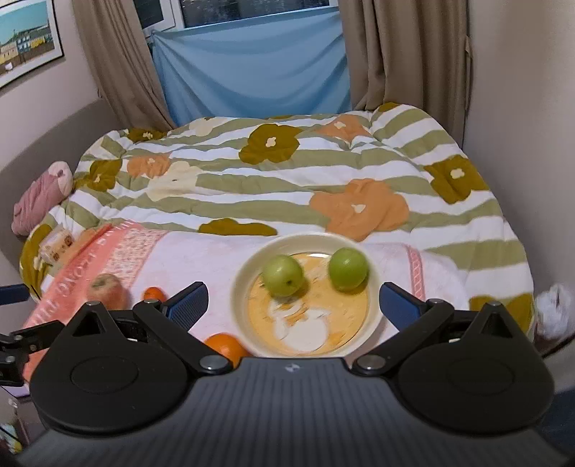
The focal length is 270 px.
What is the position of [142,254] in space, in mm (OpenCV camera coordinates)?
(-282, 60, 450)

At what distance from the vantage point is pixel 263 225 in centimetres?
72.7

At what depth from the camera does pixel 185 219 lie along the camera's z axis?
0.824m

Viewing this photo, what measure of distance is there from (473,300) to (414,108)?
0.809 meters

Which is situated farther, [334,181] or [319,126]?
[319,126]

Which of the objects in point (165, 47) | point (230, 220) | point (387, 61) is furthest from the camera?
point (165, 47)

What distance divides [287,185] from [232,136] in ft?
1.482

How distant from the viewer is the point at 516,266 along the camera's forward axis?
17.78 inches

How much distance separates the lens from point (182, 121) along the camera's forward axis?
1.561 meters

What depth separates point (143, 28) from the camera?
113.9cm

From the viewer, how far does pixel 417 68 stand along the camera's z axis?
3.161 feet

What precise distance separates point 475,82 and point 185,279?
1.370m

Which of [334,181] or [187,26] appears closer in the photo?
[334,181]

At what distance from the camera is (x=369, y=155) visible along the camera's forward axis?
0.836m

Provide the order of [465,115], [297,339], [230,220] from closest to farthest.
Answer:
[297,339]
[230,220]
[465,115]

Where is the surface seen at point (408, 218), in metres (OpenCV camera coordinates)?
(0.309, -0.012, 0.662)

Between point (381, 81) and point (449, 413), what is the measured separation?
1.228 metres

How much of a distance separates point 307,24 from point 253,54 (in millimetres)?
339

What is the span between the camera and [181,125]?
5.167 ft

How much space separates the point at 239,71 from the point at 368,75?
2.436ft

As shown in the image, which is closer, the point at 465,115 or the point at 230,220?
the point at 230,220

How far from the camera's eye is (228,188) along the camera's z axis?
0.879 meters

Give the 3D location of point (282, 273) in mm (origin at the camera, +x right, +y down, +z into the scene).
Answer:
(-11, 63, 326)
